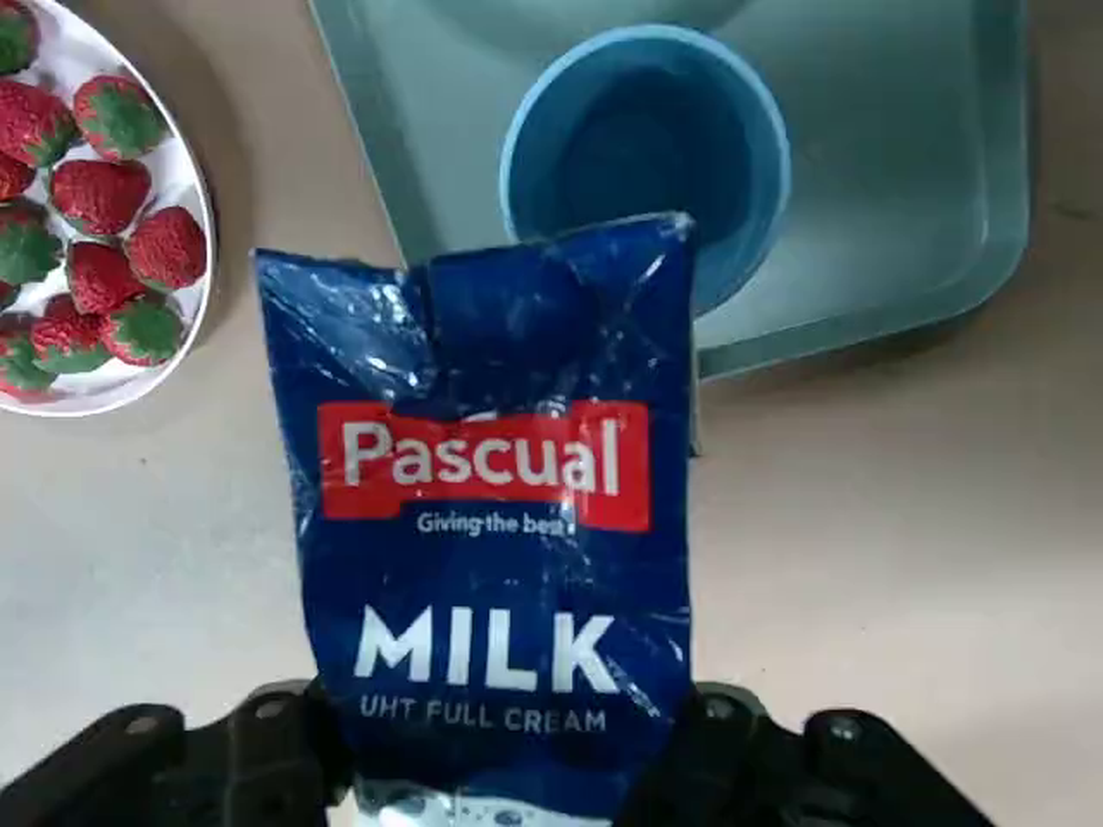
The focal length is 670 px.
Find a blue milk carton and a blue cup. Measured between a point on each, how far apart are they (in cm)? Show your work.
Blue milk carton: pixel (492, 516), depth ≈ 10.2 cm
Blue cup: pixel (645, 164), depth ≈ 27.2 cm
Difference across the image ≈ 12.9 cm
Depth difference = 27.2 − 10.2 = 17.0 cm
Distance = √(difference across the image² + depth difference²) = √(12.9² + 17.0²) = 21.3 cm
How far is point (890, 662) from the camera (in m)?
0.37
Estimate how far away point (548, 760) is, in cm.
10.5
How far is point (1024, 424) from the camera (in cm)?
31.5
